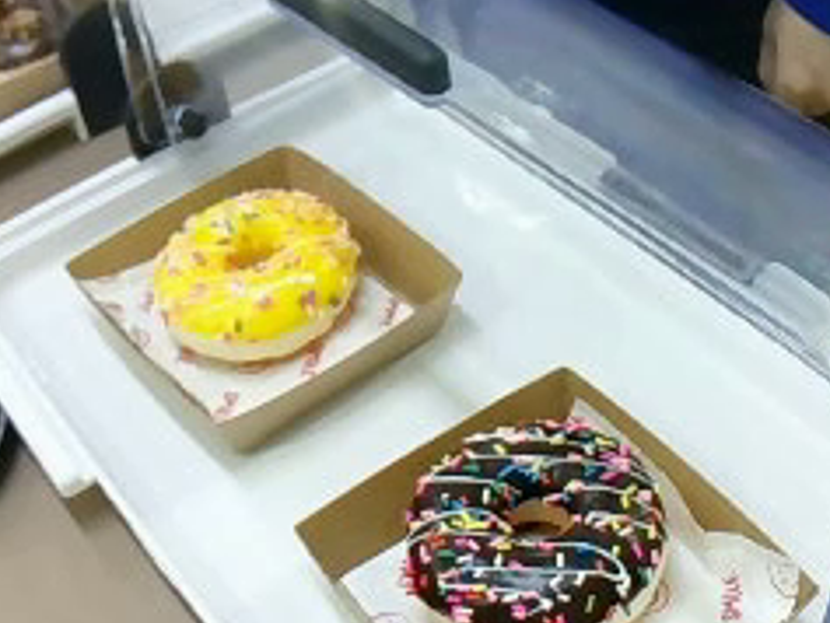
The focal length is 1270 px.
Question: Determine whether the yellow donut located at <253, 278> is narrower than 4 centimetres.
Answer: no

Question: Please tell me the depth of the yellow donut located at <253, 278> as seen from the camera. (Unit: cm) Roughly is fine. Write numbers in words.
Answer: fifty-five centimetres

